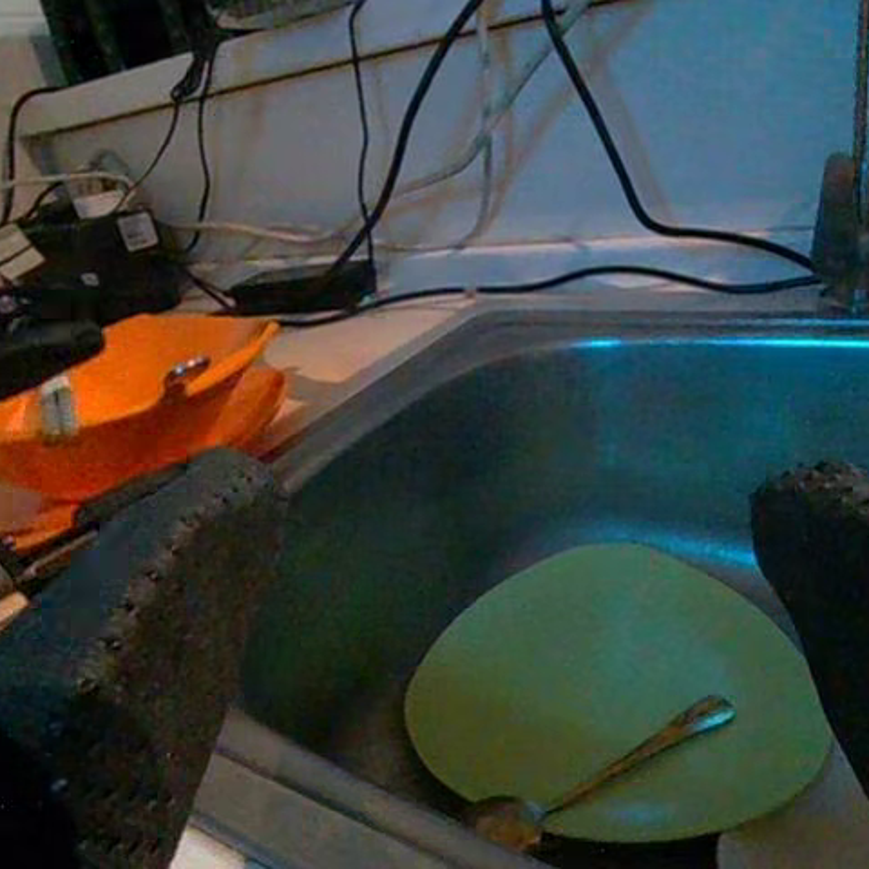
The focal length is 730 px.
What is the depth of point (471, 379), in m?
0.488
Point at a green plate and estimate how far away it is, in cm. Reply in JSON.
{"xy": [612, 688], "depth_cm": 41.5}
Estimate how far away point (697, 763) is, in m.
0.361
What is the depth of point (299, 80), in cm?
62.2
